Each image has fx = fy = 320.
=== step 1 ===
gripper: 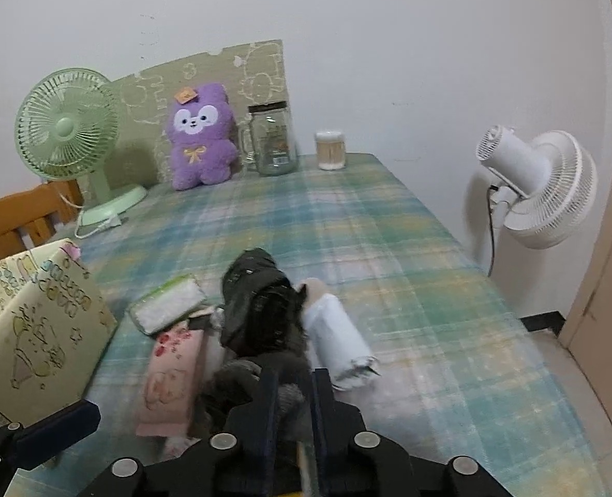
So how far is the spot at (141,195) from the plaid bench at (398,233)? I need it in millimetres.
538mm
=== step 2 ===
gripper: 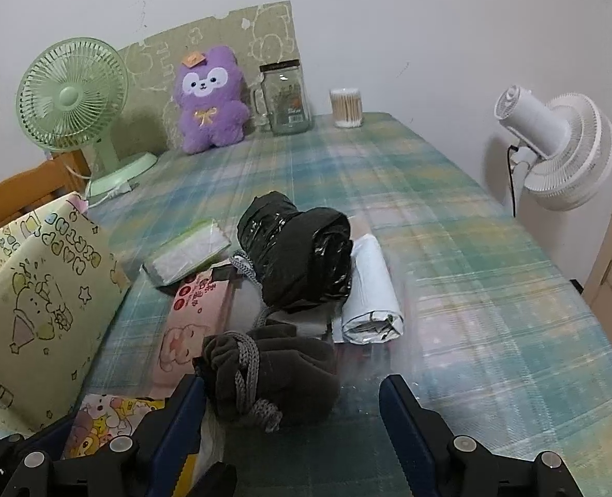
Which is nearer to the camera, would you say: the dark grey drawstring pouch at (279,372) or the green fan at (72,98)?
the dark grey drawstring pouch
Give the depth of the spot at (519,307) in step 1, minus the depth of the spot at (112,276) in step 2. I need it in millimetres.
773mm
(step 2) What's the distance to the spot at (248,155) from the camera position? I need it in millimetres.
492mm
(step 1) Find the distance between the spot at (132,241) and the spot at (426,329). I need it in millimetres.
412mm
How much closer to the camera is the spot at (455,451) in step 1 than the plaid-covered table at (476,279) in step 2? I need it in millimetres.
62mm
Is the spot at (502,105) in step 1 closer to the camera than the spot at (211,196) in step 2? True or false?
false
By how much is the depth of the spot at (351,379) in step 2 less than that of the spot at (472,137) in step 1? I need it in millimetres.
539mm
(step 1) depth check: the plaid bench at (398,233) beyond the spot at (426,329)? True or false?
true
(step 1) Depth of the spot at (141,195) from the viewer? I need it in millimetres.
620mm
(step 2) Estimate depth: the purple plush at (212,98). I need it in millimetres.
537mm
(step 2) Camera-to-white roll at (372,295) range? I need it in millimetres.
144mm
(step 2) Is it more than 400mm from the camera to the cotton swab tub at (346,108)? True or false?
true
